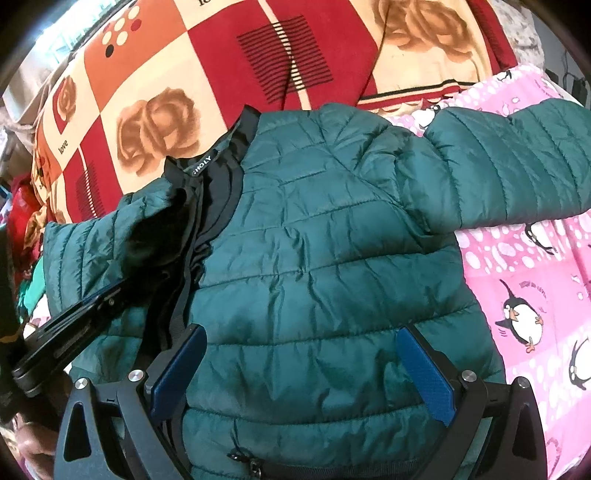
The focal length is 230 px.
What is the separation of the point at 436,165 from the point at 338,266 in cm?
10.6

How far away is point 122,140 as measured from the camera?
290 millimetres

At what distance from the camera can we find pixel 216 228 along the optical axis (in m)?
0.202

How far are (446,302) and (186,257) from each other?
0.200m

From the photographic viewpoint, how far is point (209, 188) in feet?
0.785

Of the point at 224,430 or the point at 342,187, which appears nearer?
the point at 224,430

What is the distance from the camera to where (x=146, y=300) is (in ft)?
0.551

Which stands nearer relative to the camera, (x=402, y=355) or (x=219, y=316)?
(x=402, y=355)

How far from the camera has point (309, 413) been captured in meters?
0.100

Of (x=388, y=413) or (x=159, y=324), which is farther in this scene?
(x=159, y=324)

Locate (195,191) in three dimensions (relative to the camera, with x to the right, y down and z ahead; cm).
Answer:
(-12.1, -8.3, 24.2)

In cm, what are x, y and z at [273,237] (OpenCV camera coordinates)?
(-1.9, -2.0, 17.9)

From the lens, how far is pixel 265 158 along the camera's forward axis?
0.805 ft

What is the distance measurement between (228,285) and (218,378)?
0.224ft

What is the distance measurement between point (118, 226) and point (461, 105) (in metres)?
0.460

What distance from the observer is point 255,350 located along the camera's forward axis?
128 mm

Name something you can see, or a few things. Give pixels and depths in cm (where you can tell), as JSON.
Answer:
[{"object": "green quilted jacket", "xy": [314, 258], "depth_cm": 15.9}, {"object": "pink penguin-print sheet", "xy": [535, 295]}]

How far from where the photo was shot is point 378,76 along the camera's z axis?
0.229 meters
